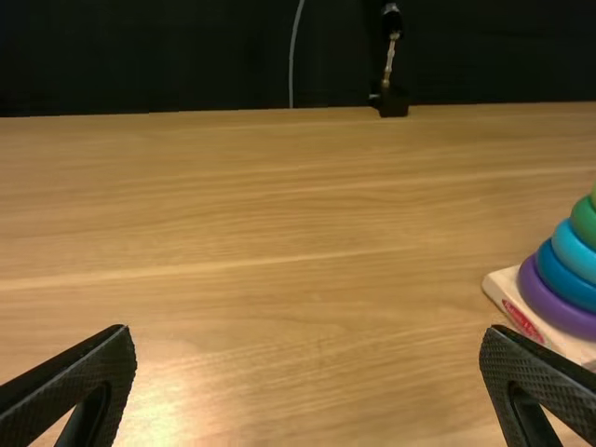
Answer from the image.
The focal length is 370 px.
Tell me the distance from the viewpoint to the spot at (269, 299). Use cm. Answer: Approx. 28.4 centimetres
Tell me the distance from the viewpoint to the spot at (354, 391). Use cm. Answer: Approx. 22.8 centimetres
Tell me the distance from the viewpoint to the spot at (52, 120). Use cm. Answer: Approx. 53.3 centimetres
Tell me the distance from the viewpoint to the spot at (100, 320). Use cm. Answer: Approx. 26.2 centimetres
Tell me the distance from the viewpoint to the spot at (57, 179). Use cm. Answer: Approx. 40.8 centimetres
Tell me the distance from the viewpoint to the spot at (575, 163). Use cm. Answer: Approx. 48.7 centimetres
